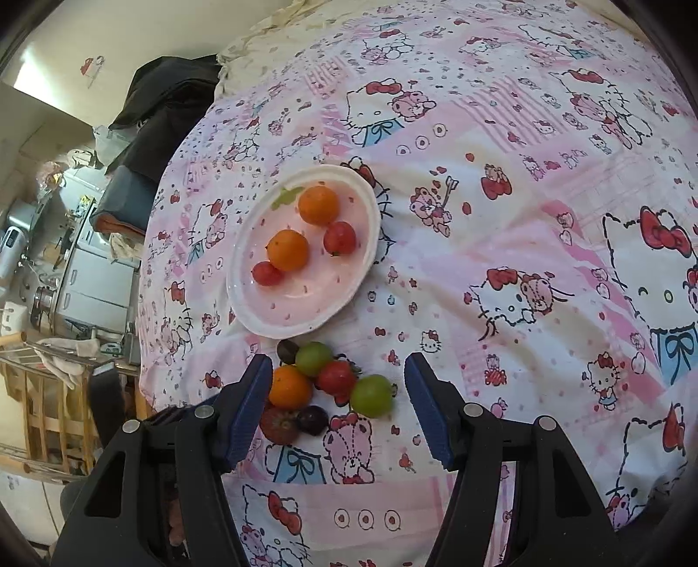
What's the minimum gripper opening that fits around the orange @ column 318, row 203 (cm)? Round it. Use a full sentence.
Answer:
The estimated width of the orange @ column 318, row 203 is 4 centimeters.
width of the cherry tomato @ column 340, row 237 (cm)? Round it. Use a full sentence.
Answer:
Edge to edge, the cherry tomato @ column 340, row 237 spans 3 centimeters.
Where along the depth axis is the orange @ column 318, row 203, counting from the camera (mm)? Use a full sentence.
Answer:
The depth of the orange @ column 318, row 203 is 266 millimeters.
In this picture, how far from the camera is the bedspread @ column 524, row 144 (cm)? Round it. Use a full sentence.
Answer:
The bedspread @ column 524, row 144 lies at roughly 16 centimeters from the camera.
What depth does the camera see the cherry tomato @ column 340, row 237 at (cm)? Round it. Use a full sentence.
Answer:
The cherry tomato @ column 340, row 237 lies at roughly 25 centimeters from the camera.
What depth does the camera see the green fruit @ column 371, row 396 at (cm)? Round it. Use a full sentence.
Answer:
In camera coordinates, the green fruit @ column 371, row 396 has a depth of 18 centimeters.
